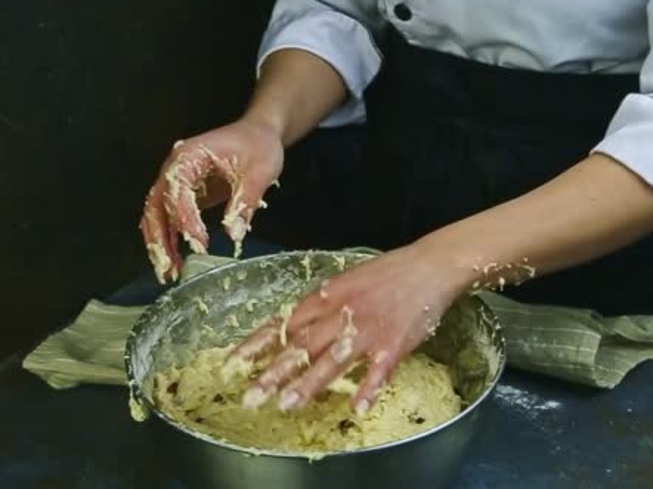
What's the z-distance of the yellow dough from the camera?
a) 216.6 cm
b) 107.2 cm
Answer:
b
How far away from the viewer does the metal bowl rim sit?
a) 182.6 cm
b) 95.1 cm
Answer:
b
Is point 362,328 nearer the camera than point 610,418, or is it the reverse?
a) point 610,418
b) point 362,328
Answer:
b
